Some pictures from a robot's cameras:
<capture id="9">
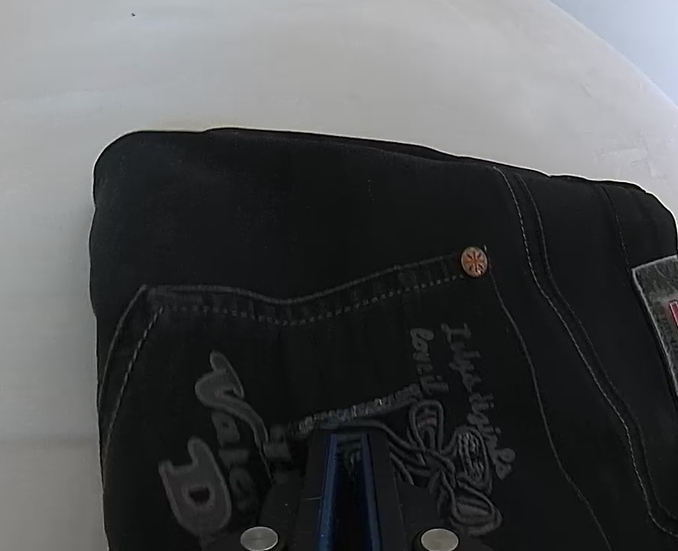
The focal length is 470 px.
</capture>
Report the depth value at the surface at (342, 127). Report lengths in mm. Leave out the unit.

279

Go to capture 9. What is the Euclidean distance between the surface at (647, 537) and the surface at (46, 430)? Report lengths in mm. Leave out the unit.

223

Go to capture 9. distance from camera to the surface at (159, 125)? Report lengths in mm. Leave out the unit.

248

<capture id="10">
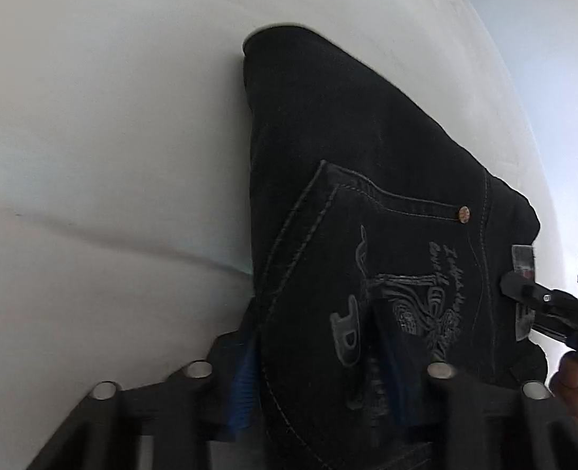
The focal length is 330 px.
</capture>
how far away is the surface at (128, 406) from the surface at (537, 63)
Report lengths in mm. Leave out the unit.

1927

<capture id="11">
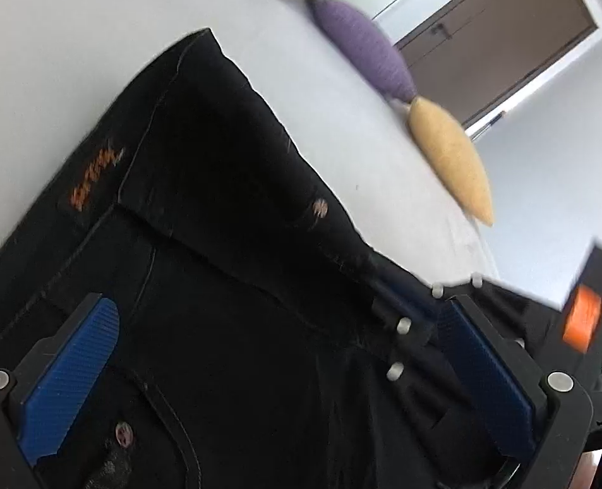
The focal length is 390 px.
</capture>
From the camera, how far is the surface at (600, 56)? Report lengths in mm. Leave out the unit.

2285

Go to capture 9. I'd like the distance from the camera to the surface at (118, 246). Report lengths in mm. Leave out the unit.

153

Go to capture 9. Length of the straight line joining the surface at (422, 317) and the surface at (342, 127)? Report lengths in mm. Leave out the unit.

155

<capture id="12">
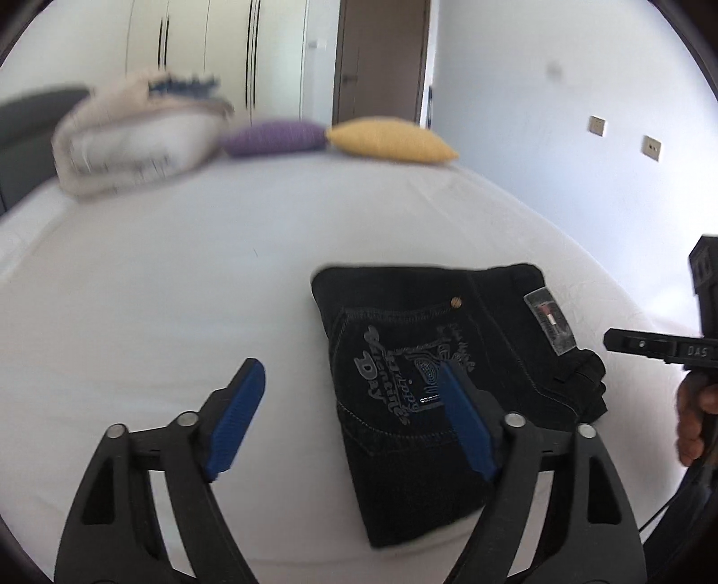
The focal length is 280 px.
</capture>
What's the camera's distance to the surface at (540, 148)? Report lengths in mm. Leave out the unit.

1238

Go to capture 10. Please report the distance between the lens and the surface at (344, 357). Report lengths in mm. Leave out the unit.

106

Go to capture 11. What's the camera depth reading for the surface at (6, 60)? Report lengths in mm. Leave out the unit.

178

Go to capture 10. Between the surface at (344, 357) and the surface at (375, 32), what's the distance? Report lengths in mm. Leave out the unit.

300

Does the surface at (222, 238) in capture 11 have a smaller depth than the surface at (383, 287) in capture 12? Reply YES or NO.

YES

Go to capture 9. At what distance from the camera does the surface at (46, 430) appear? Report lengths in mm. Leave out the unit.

133

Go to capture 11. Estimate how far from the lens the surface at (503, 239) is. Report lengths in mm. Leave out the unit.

2142

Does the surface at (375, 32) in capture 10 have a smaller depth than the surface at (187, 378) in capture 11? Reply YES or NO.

NO

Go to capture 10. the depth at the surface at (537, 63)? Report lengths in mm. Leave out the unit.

1154

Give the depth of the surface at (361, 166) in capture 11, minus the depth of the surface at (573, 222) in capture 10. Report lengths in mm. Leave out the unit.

-361

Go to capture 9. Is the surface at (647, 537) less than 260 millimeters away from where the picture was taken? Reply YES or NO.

YES

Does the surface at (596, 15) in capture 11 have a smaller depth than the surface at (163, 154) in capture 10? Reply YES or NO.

NO

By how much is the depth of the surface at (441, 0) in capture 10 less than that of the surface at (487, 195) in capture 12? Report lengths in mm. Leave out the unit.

161

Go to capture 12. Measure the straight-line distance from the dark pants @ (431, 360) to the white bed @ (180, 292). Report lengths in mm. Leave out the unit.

319

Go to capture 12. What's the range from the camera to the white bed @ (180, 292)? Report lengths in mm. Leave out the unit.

324

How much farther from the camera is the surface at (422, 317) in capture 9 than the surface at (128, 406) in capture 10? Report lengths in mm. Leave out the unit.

99

